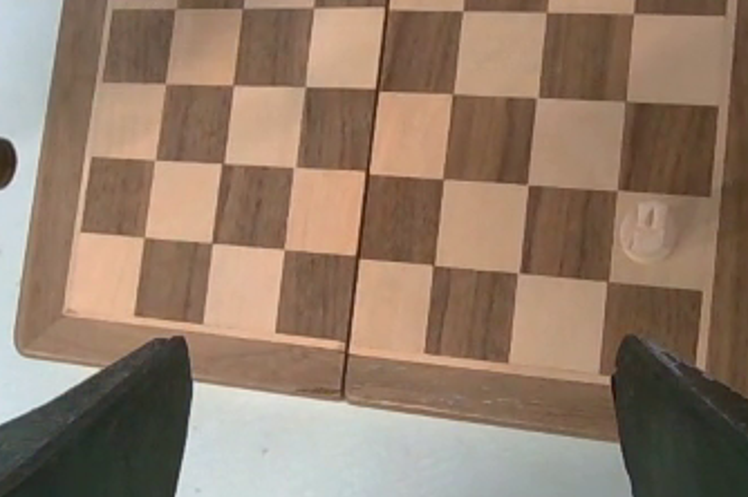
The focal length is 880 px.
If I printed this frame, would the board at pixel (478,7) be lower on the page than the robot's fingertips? No.
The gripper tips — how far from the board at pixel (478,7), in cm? 19.3 cm.
